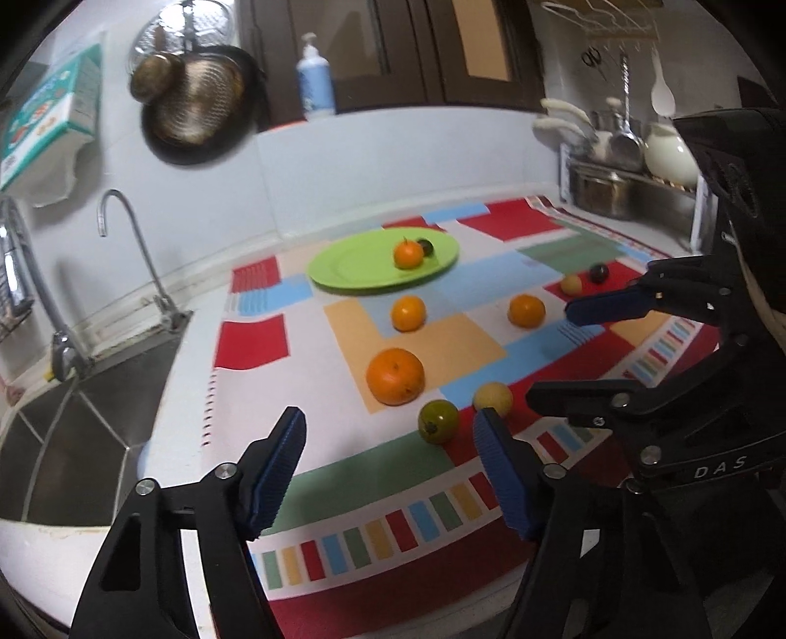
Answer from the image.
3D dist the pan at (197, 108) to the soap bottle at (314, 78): 21 centimetres
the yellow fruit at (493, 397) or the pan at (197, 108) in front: The yellow fruit
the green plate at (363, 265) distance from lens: 43 centimetres
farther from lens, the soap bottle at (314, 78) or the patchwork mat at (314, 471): The soap bottle
